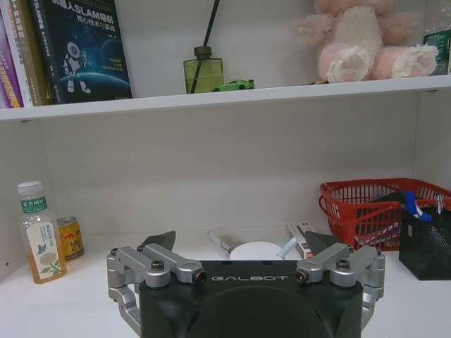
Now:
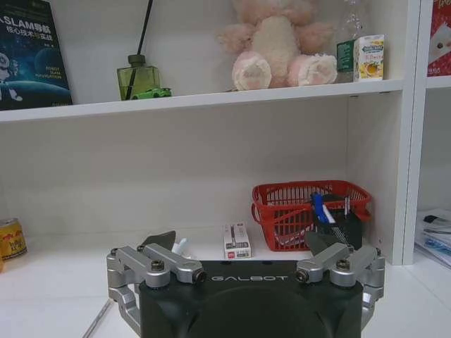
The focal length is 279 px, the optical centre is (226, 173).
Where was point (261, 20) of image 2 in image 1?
[344, 10]
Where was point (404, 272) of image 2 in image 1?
out of view
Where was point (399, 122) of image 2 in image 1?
out of view
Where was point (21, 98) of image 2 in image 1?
[90, 91]
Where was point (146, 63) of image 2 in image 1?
[213, 55]
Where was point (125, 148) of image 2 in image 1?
[184, 144]
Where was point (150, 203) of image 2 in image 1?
[207, 202]
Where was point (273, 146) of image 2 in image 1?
[338, 142]
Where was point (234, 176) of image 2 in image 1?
[297, 174]
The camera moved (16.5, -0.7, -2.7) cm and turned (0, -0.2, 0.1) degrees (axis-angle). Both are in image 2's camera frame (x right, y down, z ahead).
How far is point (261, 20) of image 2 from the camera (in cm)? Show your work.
Match in image 1: (344, 10)
Lens distortion: small
Without the rotation = (344, 10) rotated by (0, 0.2, -0.1) degrees = (345, 10)
Shift in x = 345 - 261 = 84 px
Pixels from centre = 345 - 226 = 119 px
Depth = (focal length * move right - pixels from centre * move ahead) / shift = (279 * 16.5 - 119 * (-2.7)) / 84 = (4603.5 - (-321.3)) / 84 = 4924.8 / 84 = 58.6 cm
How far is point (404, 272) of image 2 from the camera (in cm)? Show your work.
Match in image 1: out of view, so can't triangulate
Depth ~ 50.6 cm
